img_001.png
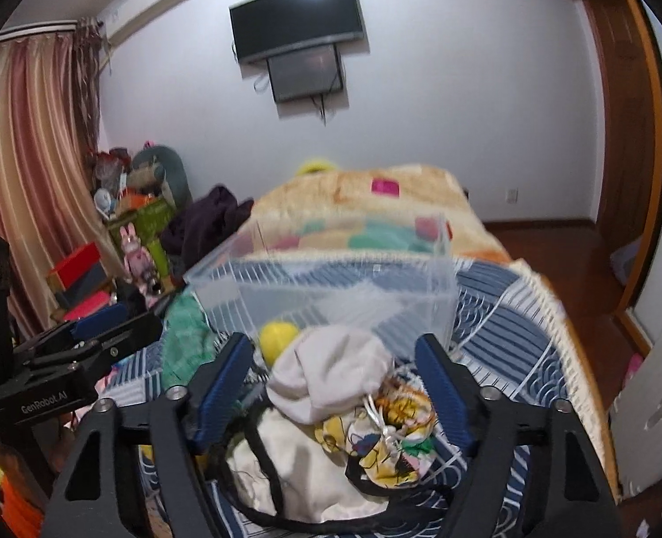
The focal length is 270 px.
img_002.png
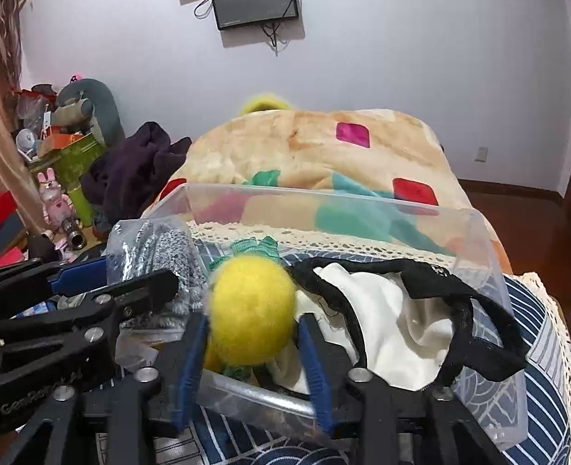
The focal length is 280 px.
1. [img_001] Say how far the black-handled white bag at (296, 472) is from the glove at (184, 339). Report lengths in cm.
11.9 cm
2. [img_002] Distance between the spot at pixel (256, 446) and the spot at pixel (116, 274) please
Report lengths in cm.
13.2 cm
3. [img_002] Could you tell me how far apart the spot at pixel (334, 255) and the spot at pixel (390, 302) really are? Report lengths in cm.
13.2 cm
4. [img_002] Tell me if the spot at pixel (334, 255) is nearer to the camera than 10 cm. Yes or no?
no
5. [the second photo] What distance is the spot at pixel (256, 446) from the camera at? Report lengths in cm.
12.8 cm
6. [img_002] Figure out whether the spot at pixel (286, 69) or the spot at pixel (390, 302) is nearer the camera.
the spot at pixel (390, 302)
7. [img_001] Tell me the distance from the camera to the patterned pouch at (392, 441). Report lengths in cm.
11.9 cm
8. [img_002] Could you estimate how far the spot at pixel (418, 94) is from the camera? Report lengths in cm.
124.1 cm
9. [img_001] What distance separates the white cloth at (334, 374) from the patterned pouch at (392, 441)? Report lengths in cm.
5.1 cm
